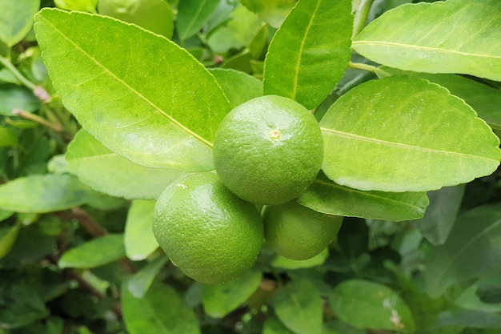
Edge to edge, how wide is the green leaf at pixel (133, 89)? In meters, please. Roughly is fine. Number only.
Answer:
0.05
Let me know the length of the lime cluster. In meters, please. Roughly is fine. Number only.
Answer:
0.08
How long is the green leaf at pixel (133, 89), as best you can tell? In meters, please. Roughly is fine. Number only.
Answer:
0.09
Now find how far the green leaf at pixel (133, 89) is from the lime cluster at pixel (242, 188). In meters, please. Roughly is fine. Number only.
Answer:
0.06
